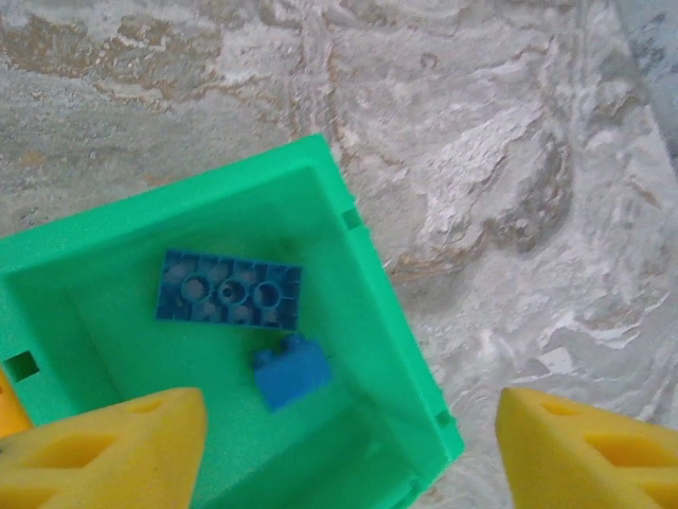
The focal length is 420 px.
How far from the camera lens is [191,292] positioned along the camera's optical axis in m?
0.184

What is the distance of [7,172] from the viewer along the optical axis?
180mm

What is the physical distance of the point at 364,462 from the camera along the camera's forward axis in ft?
0.716

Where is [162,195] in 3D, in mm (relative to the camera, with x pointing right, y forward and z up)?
(-58, 132, 19)

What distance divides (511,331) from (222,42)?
0.844 ft

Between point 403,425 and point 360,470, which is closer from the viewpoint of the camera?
point 403,425

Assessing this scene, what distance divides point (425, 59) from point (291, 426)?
246 millimetres

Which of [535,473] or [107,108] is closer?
[535,473]

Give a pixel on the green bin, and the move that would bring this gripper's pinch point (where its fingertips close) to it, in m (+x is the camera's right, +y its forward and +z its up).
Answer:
[366,260], offset (0.007, 0.067, 0.033)

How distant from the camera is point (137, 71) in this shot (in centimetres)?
20.6

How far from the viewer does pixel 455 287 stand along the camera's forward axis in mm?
274

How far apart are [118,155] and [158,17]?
77mm

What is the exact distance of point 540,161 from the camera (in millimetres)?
318

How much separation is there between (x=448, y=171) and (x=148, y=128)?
18.4cm

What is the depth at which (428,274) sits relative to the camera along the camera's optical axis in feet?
0.873

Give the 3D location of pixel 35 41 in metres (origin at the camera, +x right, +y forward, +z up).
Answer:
(-0.142, 0.189, 0.098)

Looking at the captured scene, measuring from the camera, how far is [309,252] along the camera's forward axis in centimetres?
19.2

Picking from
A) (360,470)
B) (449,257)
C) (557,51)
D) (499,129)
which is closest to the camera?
(360,470)
